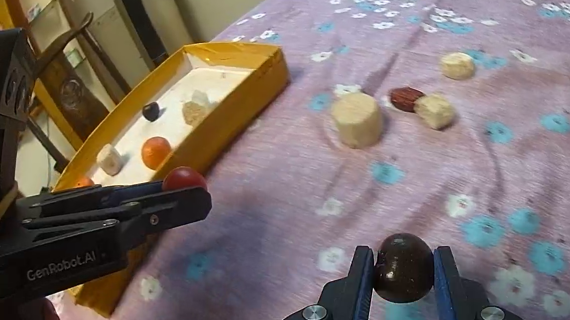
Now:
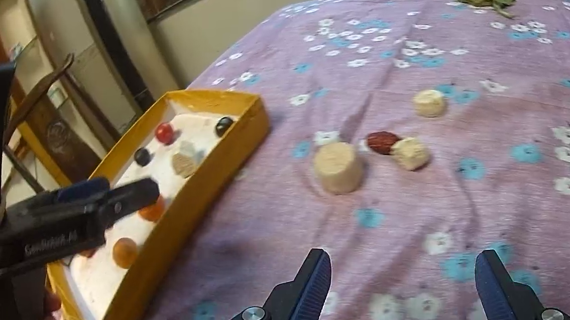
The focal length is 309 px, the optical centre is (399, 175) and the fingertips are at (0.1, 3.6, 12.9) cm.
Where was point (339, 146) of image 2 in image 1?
[360, 96]
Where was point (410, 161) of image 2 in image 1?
[434, 118]
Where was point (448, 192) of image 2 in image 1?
[473, 153]
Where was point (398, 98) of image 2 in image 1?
[424, 59]
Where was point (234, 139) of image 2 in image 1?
[249, 89]
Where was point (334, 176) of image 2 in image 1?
[352, 127]
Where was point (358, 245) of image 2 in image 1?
[371, 200]
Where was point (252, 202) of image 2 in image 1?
[262, 153]
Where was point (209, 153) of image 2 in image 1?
[222, 100]
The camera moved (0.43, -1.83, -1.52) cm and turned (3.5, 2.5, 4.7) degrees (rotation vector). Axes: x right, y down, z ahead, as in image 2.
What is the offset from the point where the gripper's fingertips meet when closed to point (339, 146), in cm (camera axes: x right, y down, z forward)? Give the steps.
Match in image 1: (360, 96)
Lens distortion: small
Corrected for the turn = (360, 96) rotated by (-3.5, -2.5, -4.7) degrees = (341, 119)
Disparity in y = 119 − 146 = -27 px
Pixels from centre = 119 − 175 = -56 px
Depth = (focal length × move down − pixels from centre × move ahead) / disparity = (309 × (-1.83) − (-56) × (-1.52)) / (-27) = (-565.47 − 85.12) / (-27) = -650.59 / (-27) = 24.1 cm
Right of the camera = (x − centre x) × depth / focal length = (339 − 399) × 24.1 / 309 = -4.7 cm
Down from the camera = (y − centre y) × depth / focal length = (146 − 175) × 24.1 / 309 = -2.3 cm
From the fingertips = (right, down, depth) − fingertips = (-4.7, -2.3, 24.1) − (0.1, 3.6, 12.9) = (-4.8, -5.9, 11.2) cm
Between the fingers? no
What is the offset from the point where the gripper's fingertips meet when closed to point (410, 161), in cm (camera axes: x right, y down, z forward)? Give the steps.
Match in image 1: (434, 118)
Lens distortion: small
Corrected for the turn = (434, 118) rotated by (-3.5, -2.5, -4.7) degrees = (416, 135)
Disparity in y = 135 − 161 = -26 px
Pixels from centre = 135 − 175 = -40 px
Depth = (focal length × move down − pixels from centre × move ahead) / disparity = (309 × (-1.83) − (-40) × (-1.52)) / (-26) = (-565.47 − 60.8) / (-26) = -626.27 / (-26) = 24.1 cm
Right of the camera = (x − centre x) × depth / focal length = (410 − 399) × 24.1 / 309 = 0.9 cm
Down from the camera = (y − centre y) × depth / focal length = (161 − 175) × 24.1 / 309 = -1.1 cm
From the fingertips = (right, down, depth) − fingertips = (0.9, -1.1, 24.1) − (0.1, 3.6, 12.9) = (0.8, -4.7, 11.2) cm
Between the fingers? no
